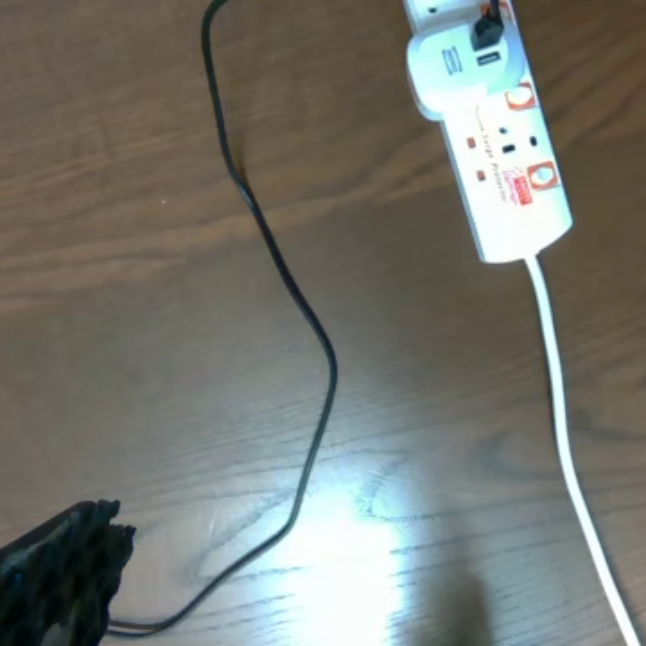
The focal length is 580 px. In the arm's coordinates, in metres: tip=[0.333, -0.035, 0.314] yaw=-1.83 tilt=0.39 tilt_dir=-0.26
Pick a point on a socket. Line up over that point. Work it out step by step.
Socket: pixel (494, 146)
Spot straight below the gripper: (385, 349)
Gap right in the picture ≈ 0.070 m
Gap up in the picture ≈ 0.137 m
Picture right, in the arm's axes = (cos(yaw), sin(yaw)) = (cos(-1.83), sin(-1.83)) = (-0.256, -0.967)
Picture up, in the arm's axes = (-sin(yaw), cos(yaw)) = (0.967, -0.256)
Move = gap right × picture right + gap up × picture up = 0.070 × (-0.256, -0.967) + 0.137 × (0.967, -0.256) = (0.115, -0.103) m
Target = tip + move = (0.333, -0.035) + (0.115, -0.103) = (0.448, -0.138) m
Distance to move = √(0.115² + (-0.103)²) = 0.154 m
Lined up already (within 0.02 m)? 0.154 ≥ 0.02, so no
